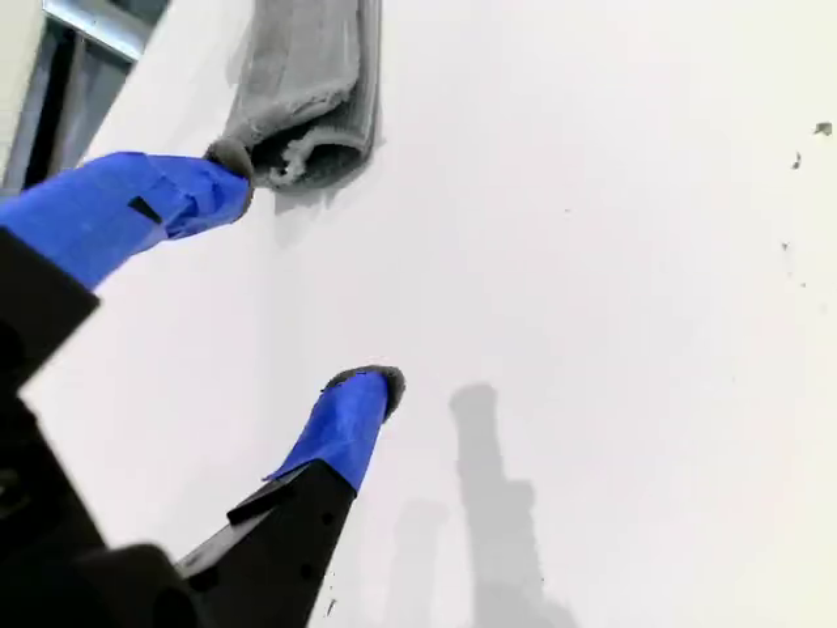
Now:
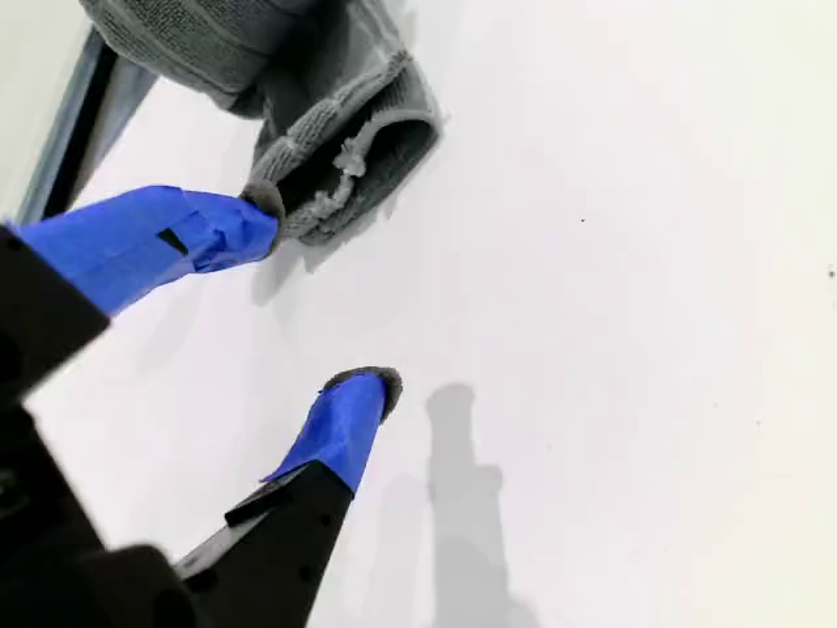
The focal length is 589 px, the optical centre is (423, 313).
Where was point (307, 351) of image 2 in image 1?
[326, 364]
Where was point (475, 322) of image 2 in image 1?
[493, 329]
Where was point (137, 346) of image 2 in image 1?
[149, 367]
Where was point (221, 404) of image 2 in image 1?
[240, 420]
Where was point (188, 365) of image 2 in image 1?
[204, 384]
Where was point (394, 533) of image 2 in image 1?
[424, 536]
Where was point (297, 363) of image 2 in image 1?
[316, 376]
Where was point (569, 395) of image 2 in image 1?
[591, 395]
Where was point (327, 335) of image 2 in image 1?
[345, 348]
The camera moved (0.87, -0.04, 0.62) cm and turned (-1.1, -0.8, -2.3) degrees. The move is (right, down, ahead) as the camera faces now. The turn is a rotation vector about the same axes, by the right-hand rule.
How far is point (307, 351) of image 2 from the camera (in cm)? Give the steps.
Same point in image 1: (326, 364)
Lens distortion: small
Corrected for the turn = (326, 364) rotated by (1.1, 0.8, 2.3) degrees = (333, 349)
Shift in x = 333 - 307 = 26 px
Pixels from centre = 333 - 423 = -90 px
Depth = (focal length × move right - pixels from centre × move ahead) / shift = (589 × 0.87 - (-90) × 0.62) / 26 = (512.43 - (-55.8)) / 26 = 568.23 / 26 = 21.9 cm
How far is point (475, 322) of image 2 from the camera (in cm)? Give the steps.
Same point in image 1: (493, 329)
Lens distortion: small
Corrected for the turn = (493, 329) rotated by (1.1, 0.8, 2.3) degrees = (501, 321)
Shift in x = 501 - 475 = 26 px
Pixels from centre = 501 - 423 = 78 px
Depth = (focal length × move right - pixels from centre × move ahead) / shift = (589 × 0.87 - 78 × 0.62) / 26 = (512.43 - 48.36) / 26 = 464.07 / 26 = 17.8 cm
